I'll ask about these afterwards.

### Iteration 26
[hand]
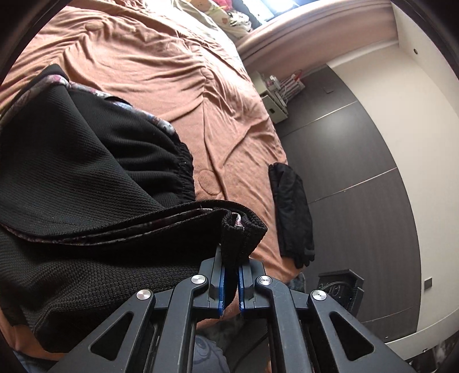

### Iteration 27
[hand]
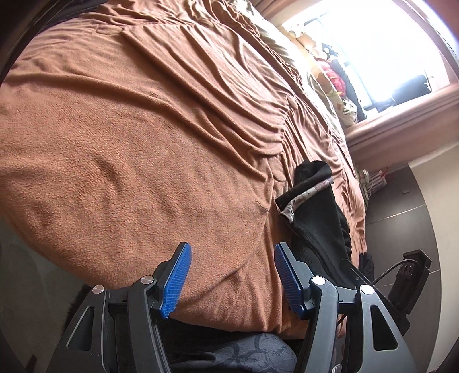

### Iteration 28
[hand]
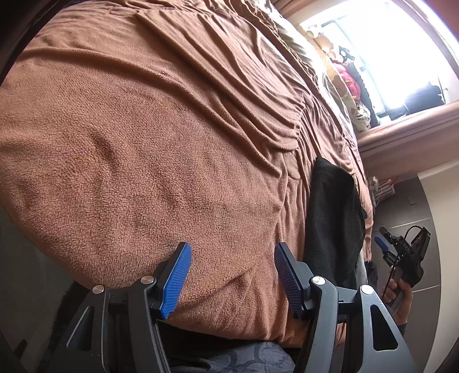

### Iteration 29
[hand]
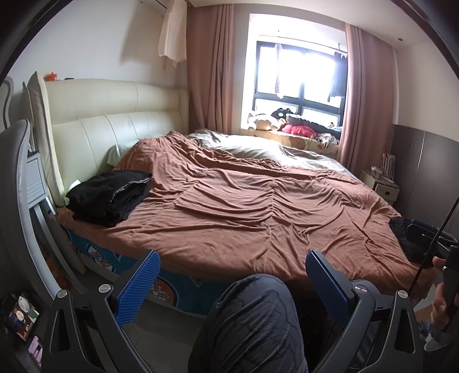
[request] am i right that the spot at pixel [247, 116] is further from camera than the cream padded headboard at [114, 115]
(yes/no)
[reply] yes
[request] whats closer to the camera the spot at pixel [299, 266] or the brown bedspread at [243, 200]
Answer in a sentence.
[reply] Of the spot at pixel [299, 266] and the brown bedspread at [243, 200], the one in front from the camera's view is the spot at pixel [299, 266].
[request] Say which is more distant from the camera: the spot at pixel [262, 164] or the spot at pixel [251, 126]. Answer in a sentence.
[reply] Ranking the spot at pixel [262, 164] and the spot at pixel [251, 126] by depth, the farther comes out as the spot at pixel [251, 126].
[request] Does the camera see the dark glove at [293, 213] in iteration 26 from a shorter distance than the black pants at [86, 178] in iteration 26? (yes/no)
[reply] no
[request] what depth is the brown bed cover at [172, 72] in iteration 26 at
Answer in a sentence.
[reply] In camera coordinates, the brown bed cover at [172, 72] in iteration 26 has a depth of 33.9 cm.
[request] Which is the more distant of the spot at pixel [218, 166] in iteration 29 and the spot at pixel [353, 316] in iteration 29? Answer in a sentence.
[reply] Between the spot at pixel [218, 166] in iteration 29 and the spot at pixel [353, 316] in iteration 29, the greater distance from the camera belongs to the spot at pixel [218, 166] in iteration 29.
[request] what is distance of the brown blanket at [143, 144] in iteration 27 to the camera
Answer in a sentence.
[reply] The distance from the camera to the brown blanket at [143, 144] in iteration 27 is 14.5 cm.
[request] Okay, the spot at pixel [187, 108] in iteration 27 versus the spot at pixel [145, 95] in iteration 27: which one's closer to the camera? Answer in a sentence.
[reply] Measured from the camera, the closer of the spot at pixel [187, 108] in iteration 27 and the spot at pixel [145, 95] in iteration 27 is the spot at pixel [145, 95] in iteration 27.
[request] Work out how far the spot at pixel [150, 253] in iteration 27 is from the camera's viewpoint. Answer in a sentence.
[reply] The z-distance from the camera to the spot at pixel [150, 253] in iteration 27 is 12.2 cm.
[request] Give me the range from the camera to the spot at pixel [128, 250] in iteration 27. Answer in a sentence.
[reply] The estimated depth of the spot at pixel [128, 250] in iteration 27 from the camera is 11.2 cm.
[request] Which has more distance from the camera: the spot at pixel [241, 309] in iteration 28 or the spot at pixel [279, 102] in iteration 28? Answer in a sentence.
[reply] As for the spot at pixel [279, 102] in iteration 28 and the spot at pixel [241, 309] in iteration 28, the farther away is the spot at pixel [279, 102] in iteration 28.
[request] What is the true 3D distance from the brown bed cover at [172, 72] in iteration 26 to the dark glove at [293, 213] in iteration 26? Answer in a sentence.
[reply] The distance of the brown bed cover at [172, 72] in iteration 26 from the dark glove at [293, 213] in iteration 26 is about 51.8 cm.
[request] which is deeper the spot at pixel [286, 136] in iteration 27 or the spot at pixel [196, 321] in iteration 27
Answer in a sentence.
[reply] Measured from the camera, the farther of the spot at pixel [286, 136] in iteration 27 and the spot at pixel [196, 321] in iteration 27 is the spot at pixel [286, 136] in iteration 27.
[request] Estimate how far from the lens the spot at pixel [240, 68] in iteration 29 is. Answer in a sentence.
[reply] The range from the camera to the spot at pixel [240, 68] in iteration 29 is 158.1 cm.
